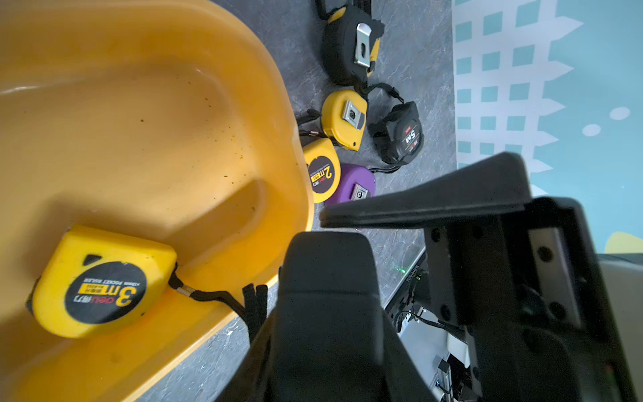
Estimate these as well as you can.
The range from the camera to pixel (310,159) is 22.4 cm.
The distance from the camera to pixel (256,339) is 7.7 cm.
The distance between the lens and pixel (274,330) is 6.7 cm.
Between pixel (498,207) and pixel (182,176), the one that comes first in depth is pixel (498,207).
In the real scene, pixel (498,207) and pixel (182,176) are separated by 19.8 cm, point to point.
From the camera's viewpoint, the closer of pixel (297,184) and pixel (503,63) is pixel (297,184).
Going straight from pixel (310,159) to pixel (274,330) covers 17.2 cm.
